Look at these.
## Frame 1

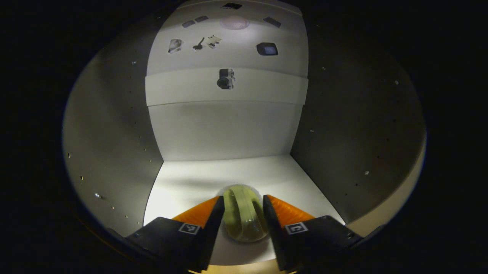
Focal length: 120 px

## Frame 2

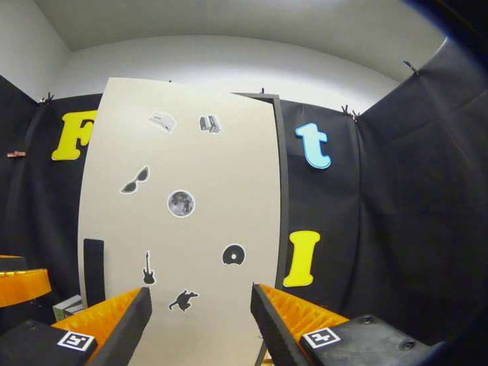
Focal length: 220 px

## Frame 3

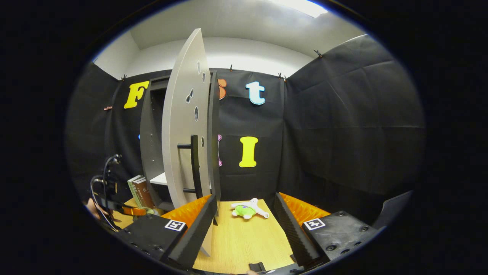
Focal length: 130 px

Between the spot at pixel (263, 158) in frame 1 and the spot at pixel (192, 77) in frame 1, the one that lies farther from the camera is the spot at pixel (263, 158) in frame 1.
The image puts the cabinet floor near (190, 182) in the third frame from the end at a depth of 214 millimeters.
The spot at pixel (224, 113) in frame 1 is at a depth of 244 millimeters.
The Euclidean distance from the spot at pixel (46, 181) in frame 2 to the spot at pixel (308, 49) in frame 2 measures 2163 millimeters.
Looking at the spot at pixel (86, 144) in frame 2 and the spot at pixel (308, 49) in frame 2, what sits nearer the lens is the spot at pixel (86, 144) in frame 2.
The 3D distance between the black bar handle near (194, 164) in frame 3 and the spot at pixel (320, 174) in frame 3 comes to 777 millimeters.
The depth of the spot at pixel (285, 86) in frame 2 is 1247 millimeters.
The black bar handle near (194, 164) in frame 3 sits 189 millimeters from the camera.
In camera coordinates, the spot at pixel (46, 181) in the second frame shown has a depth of 682 millimeters.
